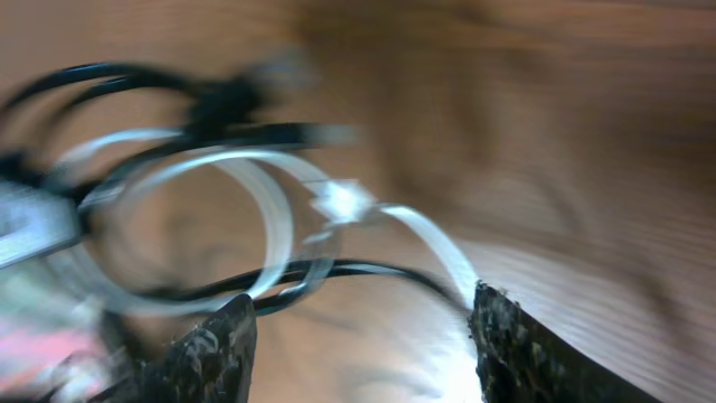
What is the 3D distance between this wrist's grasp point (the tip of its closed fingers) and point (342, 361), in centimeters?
16.0

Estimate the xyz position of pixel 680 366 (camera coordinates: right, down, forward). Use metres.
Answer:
(0.120, 0.061, 0.132)

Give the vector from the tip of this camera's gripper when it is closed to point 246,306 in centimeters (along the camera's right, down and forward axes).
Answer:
(-2.9, -0.6, 0.3)

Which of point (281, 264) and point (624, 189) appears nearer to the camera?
point (624, 189)

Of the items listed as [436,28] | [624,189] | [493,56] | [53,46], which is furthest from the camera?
[53,46]

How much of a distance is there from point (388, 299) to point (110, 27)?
660mm

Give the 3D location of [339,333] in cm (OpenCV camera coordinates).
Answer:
(-1.0, 8.8, 24.1)

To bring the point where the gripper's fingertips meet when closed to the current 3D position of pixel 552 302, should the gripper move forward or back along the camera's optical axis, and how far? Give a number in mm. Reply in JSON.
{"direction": "forward", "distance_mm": 66}

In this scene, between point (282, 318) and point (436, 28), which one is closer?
point (436, 28)

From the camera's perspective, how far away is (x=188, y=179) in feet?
1.296

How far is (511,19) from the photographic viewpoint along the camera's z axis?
0.588 ft

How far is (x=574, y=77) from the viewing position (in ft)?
0.525

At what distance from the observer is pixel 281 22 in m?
0.301

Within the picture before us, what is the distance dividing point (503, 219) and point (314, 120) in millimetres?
153

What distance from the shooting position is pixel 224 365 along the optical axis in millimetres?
82

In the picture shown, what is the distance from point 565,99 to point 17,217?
209mm

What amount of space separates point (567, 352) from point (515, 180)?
4.79 inches

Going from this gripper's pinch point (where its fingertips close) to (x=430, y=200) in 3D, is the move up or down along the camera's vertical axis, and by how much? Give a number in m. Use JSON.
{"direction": "up", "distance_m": 0.034}

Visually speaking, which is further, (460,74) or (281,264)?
(281,264)

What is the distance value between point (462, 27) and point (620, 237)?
0.425 ft

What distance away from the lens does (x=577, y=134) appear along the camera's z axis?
0.518 feet

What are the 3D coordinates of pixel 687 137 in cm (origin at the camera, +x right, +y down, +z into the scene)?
(12.5, -2.3, 13.5)

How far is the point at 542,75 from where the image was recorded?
0.169m

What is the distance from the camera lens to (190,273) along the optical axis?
0.380 m

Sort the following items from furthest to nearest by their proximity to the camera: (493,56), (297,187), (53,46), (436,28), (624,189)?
(53,46) > (297,187) > (436,28) > (493,56) > (624,189)

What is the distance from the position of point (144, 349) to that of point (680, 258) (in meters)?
0.521

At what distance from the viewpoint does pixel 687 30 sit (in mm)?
137
